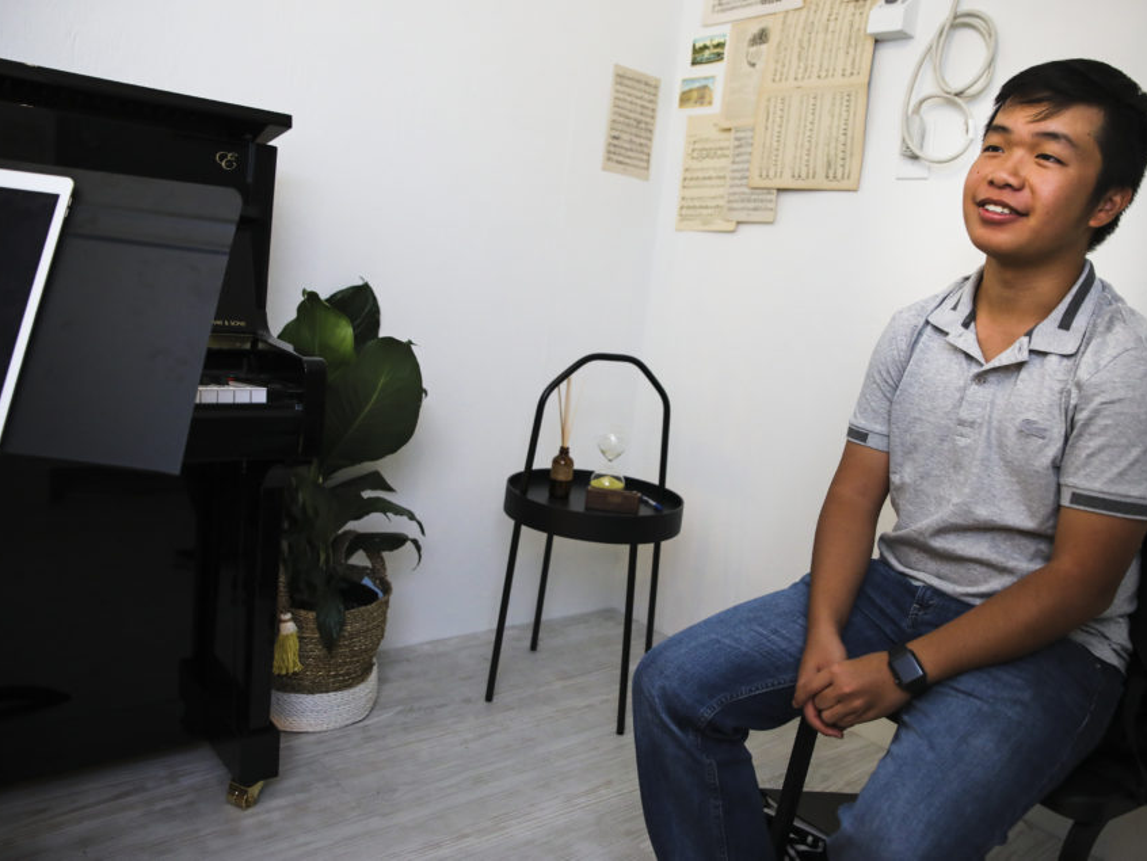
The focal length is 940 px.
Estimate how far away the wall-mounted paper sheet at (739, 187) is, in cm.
256.2
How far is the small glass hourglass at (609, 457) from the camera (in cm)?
219.7
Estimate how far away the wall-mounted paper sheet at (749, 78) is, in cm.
255.7
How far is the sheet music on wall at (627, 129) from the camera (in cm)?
269.7
